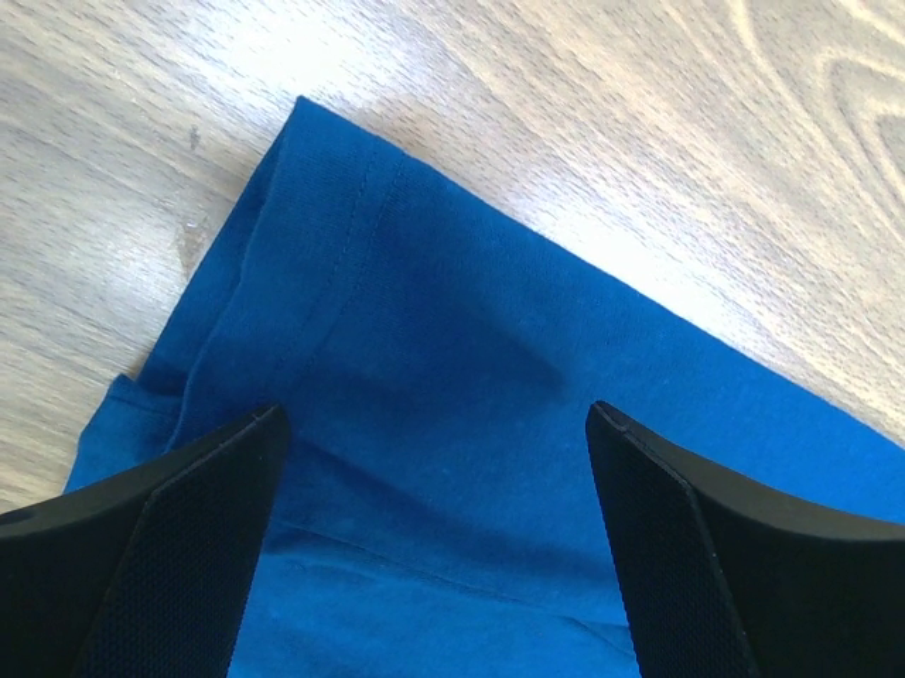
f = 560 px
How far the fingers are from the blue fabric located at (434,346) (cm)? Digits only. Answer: 1.9
